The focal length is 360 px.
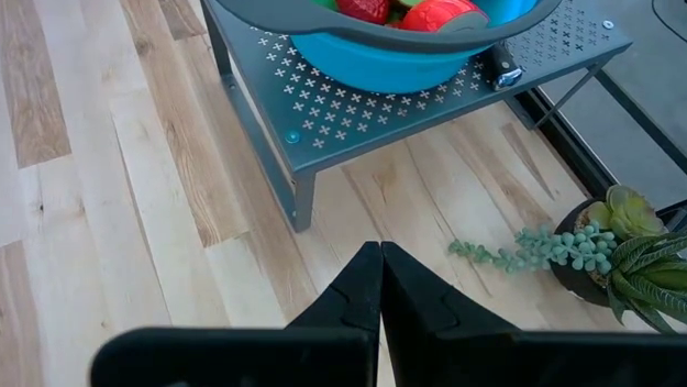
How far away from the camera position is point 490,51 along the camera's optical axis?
26.6 centimetres

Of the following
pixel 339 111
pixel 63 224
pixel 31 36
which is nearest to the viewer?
pixel 339 111

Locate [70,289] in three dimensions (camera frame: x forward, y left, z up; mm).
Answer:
(305, 233, -82)

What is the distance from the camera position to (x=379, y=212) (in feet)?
1.200

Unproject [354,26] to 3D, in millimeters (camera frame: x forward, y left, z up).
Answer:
(164, -5, 77)

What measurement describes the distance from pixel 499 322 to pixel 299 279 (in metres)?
0.284

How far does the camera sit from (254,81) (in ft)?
0.816

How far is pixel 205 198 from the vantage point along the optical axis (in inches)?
13.91

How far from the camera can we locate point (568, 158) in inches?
16.25

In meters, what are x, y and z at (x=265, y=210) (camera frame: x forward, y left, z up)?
(0.354, 0.077, -0.017)

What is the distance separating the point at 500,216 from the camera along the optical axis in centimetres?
37.8

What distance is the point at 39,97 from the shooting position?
1.248ft

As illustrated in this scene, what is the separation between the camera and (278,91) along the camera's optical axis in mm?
247

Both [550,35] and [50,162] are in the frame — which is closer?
[550,35]

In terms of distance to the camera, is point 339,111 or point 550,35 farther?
point 550,35

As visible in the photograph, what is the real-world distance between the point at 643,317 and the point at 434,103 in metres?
0.236

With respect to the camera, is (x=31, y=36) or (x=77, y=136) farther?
(x=31, y=36)

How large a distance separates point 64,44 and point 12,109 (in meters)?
0.097

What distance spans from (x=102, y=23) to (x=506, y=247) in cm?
53.2

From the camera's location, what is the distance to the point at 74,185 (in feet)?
1.129

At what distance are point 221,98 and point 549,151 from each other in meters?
0.387

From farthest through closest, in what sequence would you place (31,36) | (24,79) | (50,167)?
1. (31,36)
2. (24,79)
3. (50,167)

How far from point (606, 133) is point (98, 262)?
76.17 inches
